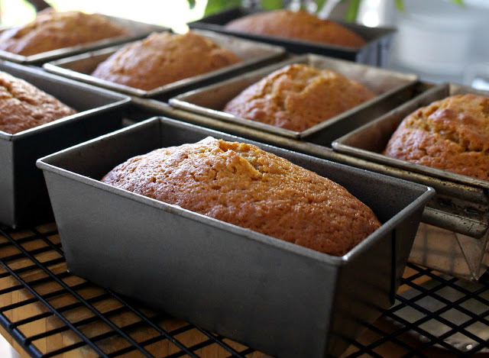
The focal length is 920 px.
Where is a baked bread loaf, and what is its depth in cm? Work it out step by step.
Location: (250, 191)
Edges: (120, 164), (379, 226)
Size in pixels = sqrt((379 - 120)^2 + (226 - 164)^2) = 266 px
True size: about 13.9 cm
Depth = focal length * true size / size in pixels = 920 * 13.9 / 266 = 48.1 cm
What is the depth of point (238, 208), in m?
0.470
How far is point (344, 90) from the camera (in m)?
0.648
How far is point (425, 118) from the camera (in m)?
0.579
